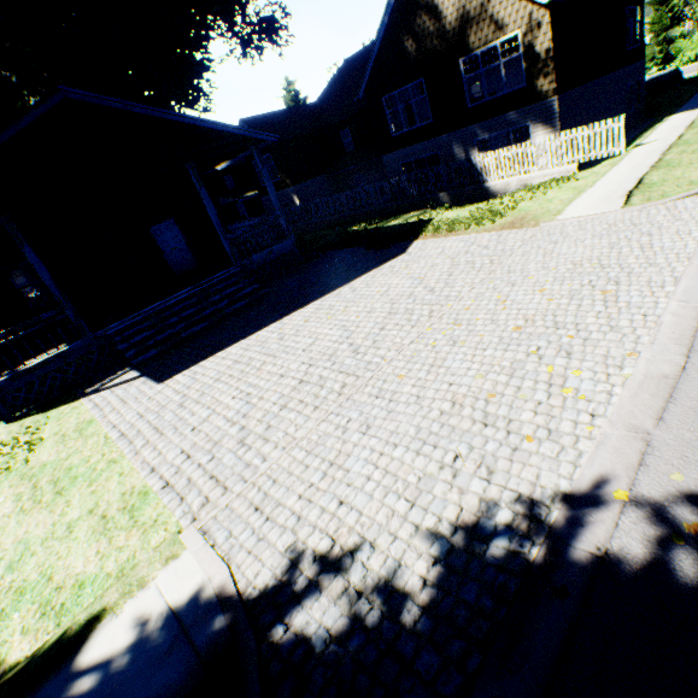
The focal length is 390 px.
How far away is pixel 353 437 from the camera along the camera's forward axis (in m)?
4.87

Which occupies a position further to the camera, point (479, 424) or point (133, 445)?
point (133, 445)

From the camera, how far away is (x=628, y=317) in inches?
198

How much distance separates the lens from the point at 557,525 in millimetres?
3061

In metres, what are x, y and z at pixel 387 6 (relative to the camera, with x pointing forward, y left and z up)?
(18.20, -1.87, 16.52)

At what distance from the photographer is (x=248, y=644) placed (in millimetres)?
3030

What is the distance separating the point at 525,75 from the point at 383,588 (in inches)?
807

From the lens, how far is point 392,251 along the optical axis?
1248cm

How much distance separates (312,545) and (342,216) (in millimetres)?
23705

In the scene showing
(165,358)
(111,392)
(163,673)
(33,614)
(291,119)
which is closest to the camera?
(163,673)

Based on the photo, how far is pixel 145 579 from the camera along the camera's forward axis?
3.97 metres

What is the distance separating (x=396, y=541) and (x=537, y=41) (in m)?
20.1

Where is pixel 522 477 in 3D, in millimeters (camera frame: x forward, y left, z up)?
(3523, -1595, -1179)

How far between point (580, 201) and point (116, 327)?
13298mm

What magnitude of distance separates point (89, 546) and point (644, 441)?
6.19 metres

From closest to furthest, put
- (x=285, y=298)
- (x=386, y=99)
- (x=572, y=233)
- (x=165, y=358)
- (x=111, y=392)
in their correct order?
(x=572, y=233)
(x=111, y=392)
(x=165, y=358)
(x=285, y=298)
(x=386, y=99)

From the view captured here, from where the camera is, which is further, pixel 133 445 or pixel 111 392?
pixel 111 392

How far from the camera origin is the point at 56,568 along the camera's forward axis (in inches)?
186

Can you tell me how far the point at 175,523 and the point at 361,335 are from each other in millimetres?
4354

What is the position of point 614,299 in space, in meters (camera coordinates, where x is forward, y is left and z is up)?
(5.52, -3.88, 0.73)

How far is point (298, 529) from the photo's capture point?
3.87 m

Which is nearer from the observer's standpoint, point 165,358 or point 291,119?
point 165,358

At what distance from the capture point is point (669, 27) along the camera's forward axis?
39537mm
